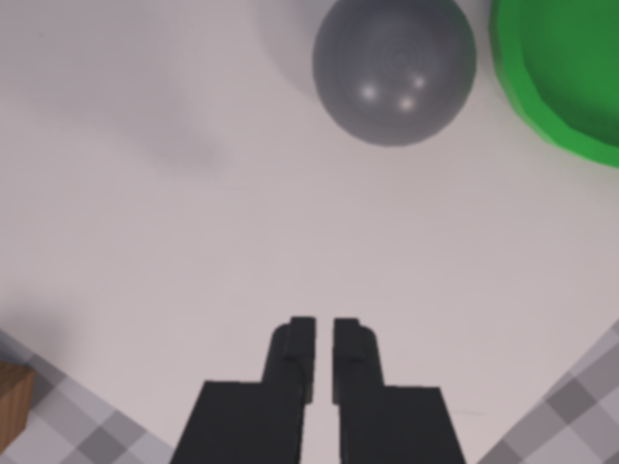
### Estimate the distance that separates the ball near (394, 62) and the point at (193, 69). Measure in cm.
9.4 cm

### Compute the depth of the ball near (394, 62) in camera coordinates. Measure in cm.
17.3 cm

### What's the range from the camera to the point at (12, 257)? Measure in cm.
25.5 cm

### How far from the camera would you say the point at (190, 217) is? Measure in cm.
24.6 cm

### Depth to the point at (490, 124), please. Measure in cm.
23.0 cm

